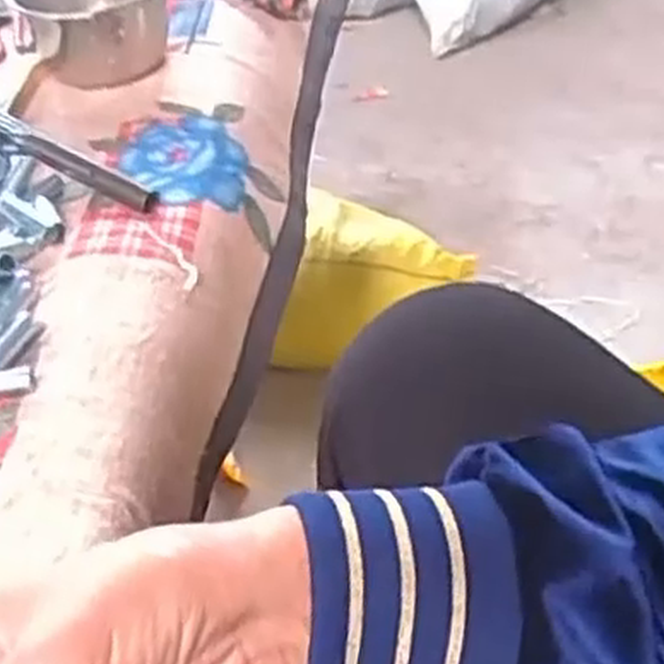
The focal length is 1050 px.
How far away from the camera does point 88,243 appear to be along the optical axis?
2.018 ft

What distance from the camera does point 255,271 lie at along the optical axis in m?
0.678

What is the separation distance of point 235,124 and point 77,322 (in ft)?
0.874

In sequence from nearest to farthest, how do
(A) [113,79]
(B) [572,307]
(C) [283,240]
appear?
1. (C) [283,240]
2. (A) [113,79]
3. (B) [572,307]

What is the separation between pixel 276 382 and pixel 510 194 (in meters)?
0.593

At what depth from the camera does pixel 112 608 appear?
269mm

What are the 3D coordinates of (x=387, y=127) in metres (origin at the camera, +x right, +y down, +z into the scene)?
(0.096, -0.357, 1.923)

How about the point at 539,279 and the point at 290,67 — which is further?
the point at 539,279

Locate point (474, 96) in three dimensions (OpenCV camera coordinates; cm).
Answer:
(25.3, -41.6, 196.6)

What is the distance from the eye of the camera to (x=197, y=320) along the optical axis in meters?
0.589

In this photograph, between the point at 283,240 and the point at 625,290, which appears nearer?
the point at 283,240

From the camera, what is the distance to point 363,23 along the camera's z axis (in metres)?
2.345

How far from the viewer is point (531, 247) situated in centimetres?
164.3

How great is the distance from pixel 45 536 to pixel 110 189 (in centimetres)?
28.8

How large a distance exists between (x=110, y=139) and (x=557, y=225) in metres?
1.084

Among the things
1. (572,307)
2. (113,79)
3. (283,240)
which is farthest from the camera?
(572,307)

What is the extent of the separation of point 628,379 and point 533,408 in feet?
0.150

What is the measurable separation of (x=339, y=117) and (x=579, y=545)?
176.8cm

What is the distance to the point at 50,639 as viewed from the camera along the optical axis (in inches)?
10.31

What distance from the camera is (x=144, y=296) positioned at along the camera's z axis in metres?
0.571

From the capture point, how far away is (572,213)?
1.719 meters

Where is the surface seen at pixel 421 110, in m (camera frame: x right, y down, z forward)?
(0.157, -0.388, 1.936)
